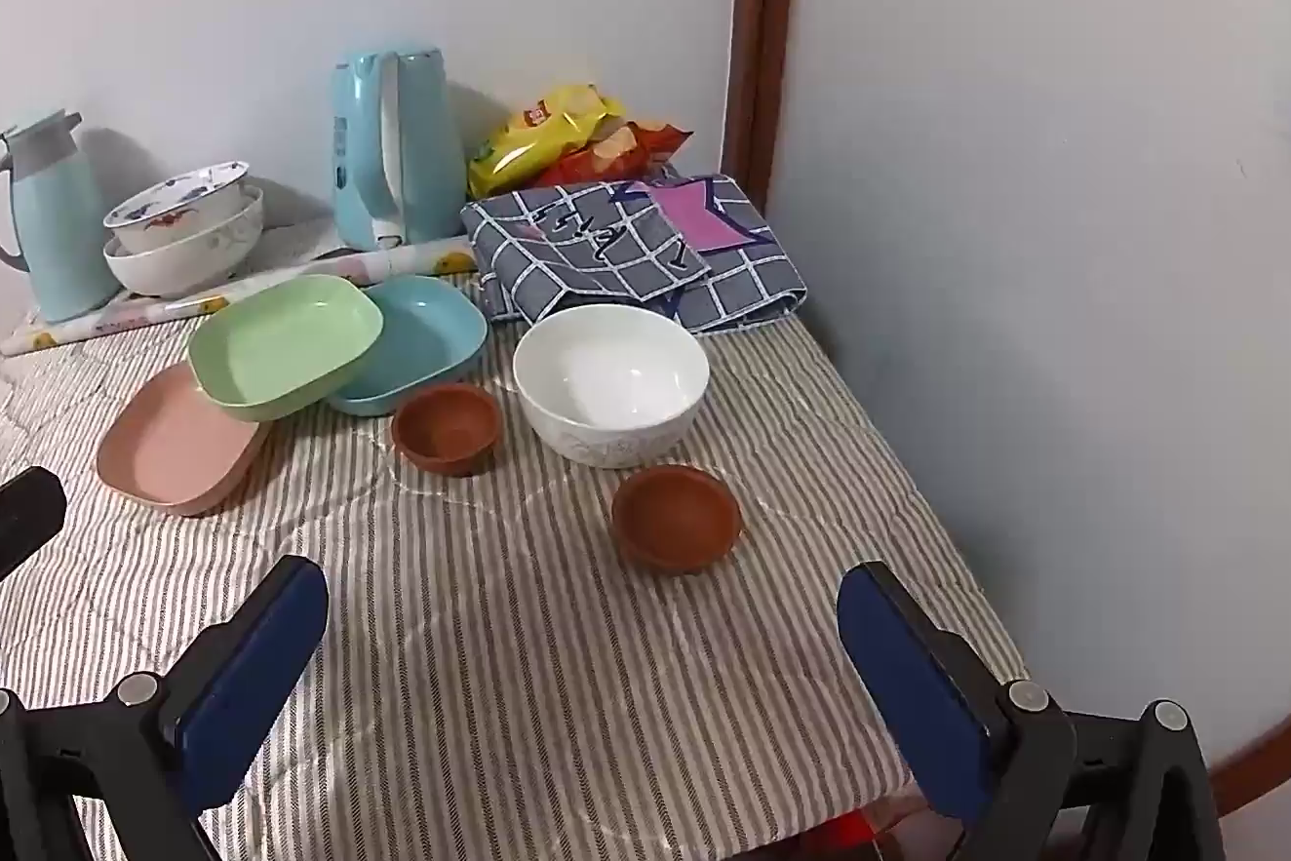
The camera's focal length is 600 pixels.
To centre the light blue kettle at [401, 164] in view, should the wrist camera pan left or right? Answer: Left.
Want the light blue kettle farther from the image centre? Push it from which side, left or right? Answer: Right.
